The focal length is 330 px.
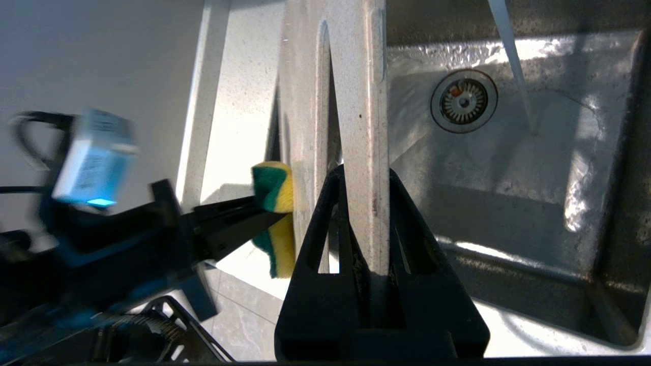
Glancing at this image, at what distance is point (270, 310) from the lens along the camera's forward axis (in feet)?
5.350

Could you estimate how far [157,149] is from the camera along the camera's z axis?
600mm

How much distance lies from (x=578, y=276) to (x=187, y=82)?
2.399 feet

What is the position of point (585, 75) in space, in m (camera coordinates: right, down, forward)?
(0.401, -0.165, 0.496)

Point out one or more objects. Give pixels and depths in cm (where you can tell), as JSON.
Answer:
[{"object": "thin board", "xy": [358, 102]}, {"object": "drain", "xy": [464, 100], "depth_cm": 59.0}]

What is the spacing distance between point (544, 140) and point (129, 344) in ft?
2.454

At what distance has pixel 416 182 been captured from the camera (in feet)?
2.052

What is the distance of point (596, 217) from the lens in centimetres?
47.7

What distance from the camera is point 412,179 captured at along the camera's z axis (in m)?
0.631

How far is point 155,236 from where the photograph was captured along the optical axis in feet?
0.861

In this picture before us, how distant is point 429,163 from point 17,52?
656 millimetres

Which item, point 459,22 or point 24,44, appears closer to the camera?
point 24,44

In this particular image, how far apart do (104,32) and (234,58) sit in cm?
20.8

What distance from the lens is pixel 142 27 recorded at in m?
0.551

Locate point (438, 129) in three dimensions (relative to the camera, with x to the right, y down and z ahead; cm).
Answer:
(21.2, -10.2, 61.2)

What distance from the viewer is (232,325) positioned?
1.765m

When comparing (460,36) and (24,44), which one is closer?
(24,44)
